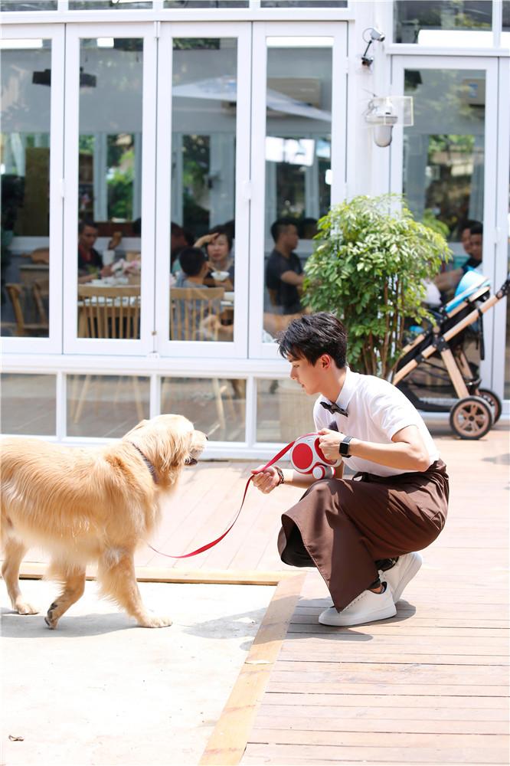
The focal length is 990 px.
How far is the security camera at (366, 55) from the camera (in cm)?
671.5
